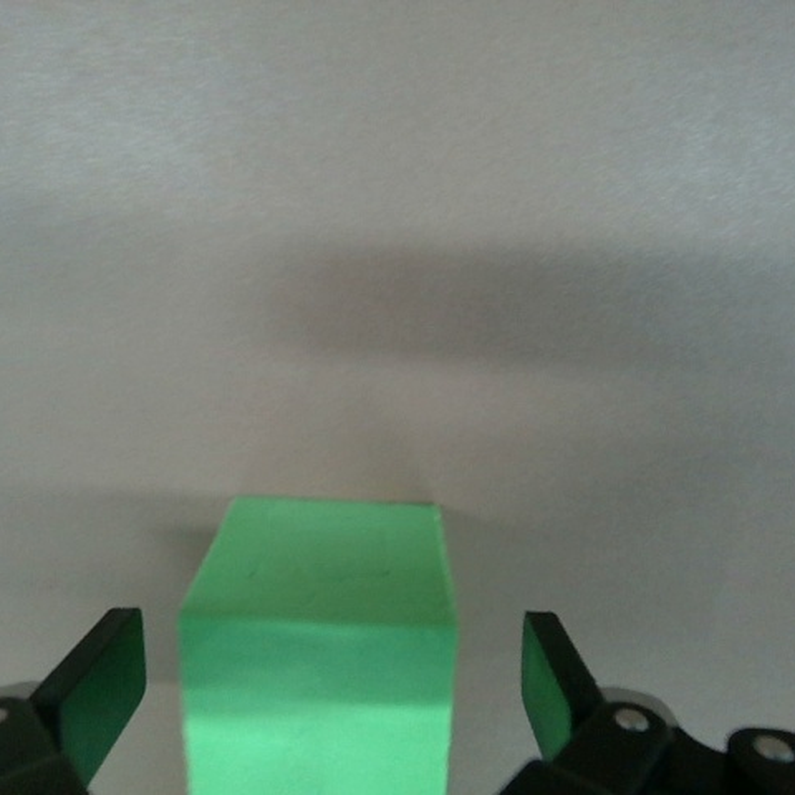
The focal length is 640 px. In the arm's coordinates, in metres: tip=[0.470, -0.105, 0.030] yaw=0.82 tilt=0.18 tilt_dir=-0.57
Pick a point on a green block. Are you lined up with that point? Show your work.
Green block: pixel (318, 663)
Spot straight below the gripper: (332, 647)
Error right in the image ≈ -0.002 m
Error up in the image ≈ 0.011 m (measured parallel to the ground, though from here the point appears below the landing spot)
Image right, in the arm's axes = (cos(yaw), sin(yaw)) = (cos(0.82), sin(0.82)) = (0.682, 0.731)
Image up, in the arm's axes = (-sin(yaw), cos(yaw)) = (-0.731, 0.682)
Move = error right × image right + error up × image up = -0.002 × (0.682, 0.731) + 0.011 × (-0.731, 0.682) = (-0.009, 0.006) m
New position = tip + move = (0.470, -0.105) + (-0.009, 0.006) = (0.461, -0.099) m
Distance to move = √((-0.009)² + 0.006²) = 0.011 m
Lined up (within 0.02 m)? 0.011 < 0.02, so yes
